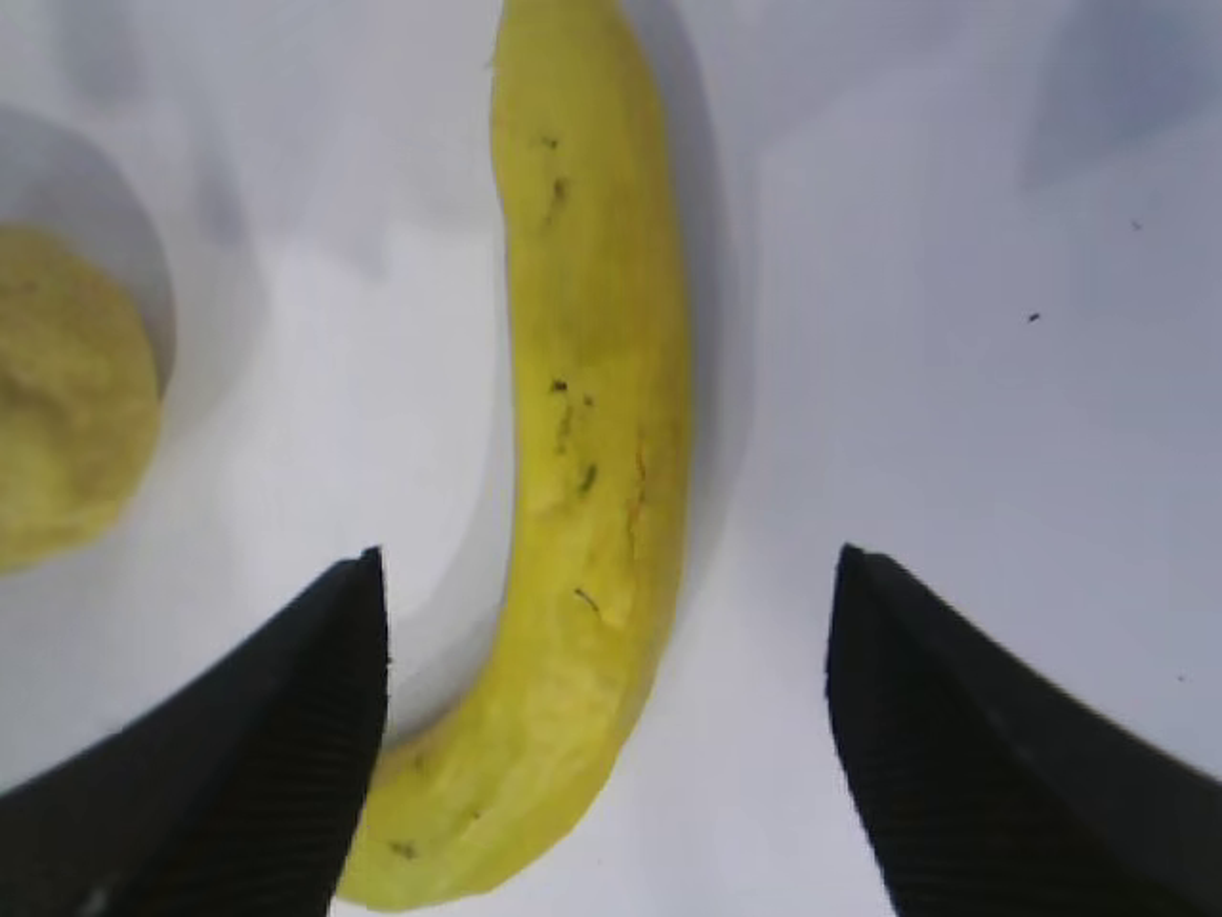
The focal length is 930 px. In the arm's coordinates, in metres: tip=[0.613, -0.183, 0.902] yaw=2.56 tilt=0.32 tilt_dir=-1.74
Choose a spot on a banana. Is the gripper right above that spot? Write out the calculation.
Banana: pixel (594, 384)
Where the gripper would land: (636, 526)
Error right in the image ≈ -0.007 m
Error up in the image ≈ 0.025 m
Image right, in the arm's axes = (cos(yaw), sin(yaw)) = (cos(2.56), sin(2.56)) = (-0.836, 0.549)
Image up, in the arm's axes = (-sin(yaw), cos(yaw)) = (-0.549, -0.836)
Move = error right * image right + error up * image up = -0.007 * (-0.836, 0.549) + 0.025 * (-0.549, -0.836) = (-0.008, -0.025) m
New position = tip + move = (0.613, -0.183) + (-0.008, -0.025) = (0.605, -0.208) m
Distance to move = sqrt((-0.008)^2 + (-0.025)^2) = 0.026 m
Lined up (within 0.02 m)? 0.026 >= 0.02, so no
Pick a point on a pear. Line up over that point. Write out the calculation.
Pear: pixel (67, 392)
Where the gripper would land: (636, 526)
Error right in the image ≈ -0.102 m
Error up in the image ≈ 0.024 m
Image right, in the arm's axes = (cos(yaw), sin(yaw)) = (cos(2.56), sin(2.56)) = (-0.836, 0.549)
Image up, in the arm's axes = (-sin(yaw), cos(yaw)) = (-0.549, -0.836)
Move = error right * image right + error up * image up = -0.102 * (-0.836, 0.549) + 0.024 * (-0.549, -0.836) = (0.072, -0.076) m
New position = tip + move = (0.613, -0.183) + (0.072, -0.076) = (0.685, -0.259) m
Distance to move = sqrt(0.072^2 + (-0.076)^2) = 0.105 m
Lined up to begin with (within 0.02 m)? 0.105 >= 0.02, so no
